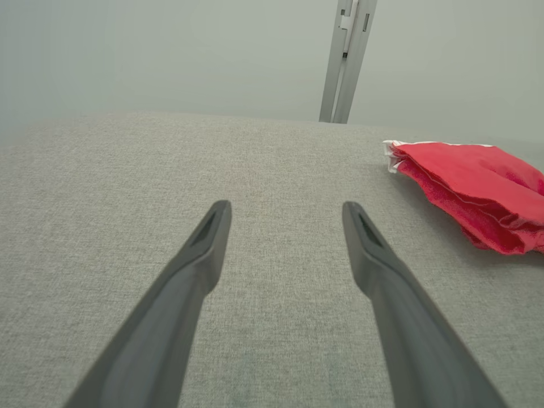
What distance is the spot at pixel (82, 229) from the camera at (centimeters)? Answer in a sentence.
Relative to the camera, the spot at pixel (82, 229) sits at a depth of 22.2 cm.
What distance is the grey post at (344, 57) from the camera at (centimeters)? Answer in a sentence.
Relative to the camera, the grey post at (344, 57) sits at a depth of 64.1 cm.
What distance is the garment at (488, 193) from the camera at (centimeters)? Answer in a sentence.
Relative to the camera, the garment at (488, 193) sits at a depth of 20.2 cm.
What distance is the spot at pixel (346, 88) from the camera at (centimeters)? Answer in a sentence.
Relative to the camera, the spot at pixel (346, 88) sits at a depth of 67.9 cm.
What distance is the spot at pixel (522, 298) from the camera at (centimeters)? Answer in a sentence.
Relative to the camera, the spot at pixel (522, 298) sits at a depth of 19.5 cm.
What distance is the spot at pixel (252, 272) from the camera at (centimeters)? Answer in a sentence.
Relative to the camera, the spot at pixel (252, 272) sits at a depth of 20.0 cm.
